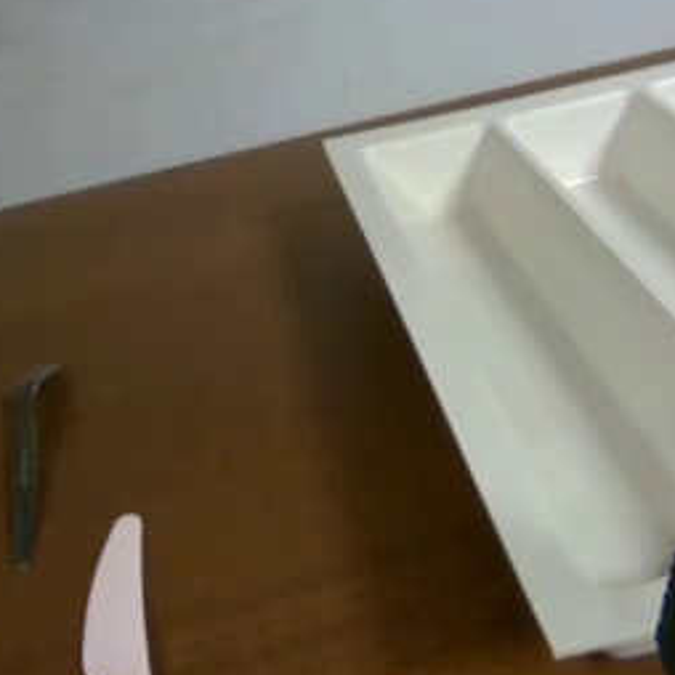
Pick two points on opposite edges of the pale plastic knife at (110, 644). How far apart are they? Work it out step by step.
Physical size ≈ 2.2 cm
Opposite edges: (84, 647), (147, 641)
Apparent size = √((147 - 84)² + (647 - 641)²) = 63 px
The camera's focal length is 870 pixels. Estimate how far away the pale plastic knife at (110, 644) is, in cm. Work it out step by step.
Depth = focal length × physical size / apparent size = 870 × 2.2 / 63 = 30.4 cm
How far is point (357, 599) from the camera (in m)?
0.29
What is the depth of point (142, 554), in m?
0.32
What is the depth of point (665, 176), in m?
0.44
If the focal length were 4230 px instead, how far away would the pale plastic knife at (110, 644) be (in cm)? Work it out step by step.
Depth = focal length × physical size / apparent size = 4230 × 2.2 / 63 = 147.7 cm
